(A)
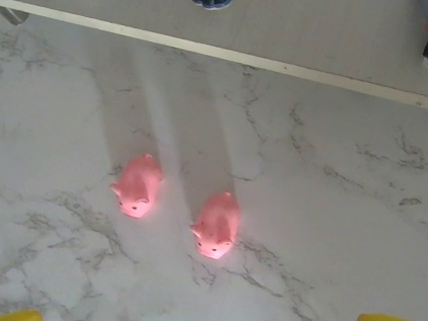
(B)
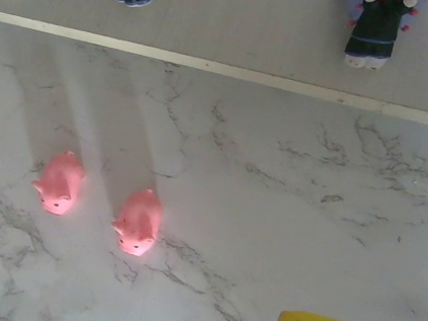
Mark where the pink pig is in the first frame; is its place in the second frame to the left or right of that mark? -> Left
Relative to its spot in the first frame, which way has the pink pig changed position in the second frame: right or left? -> Left
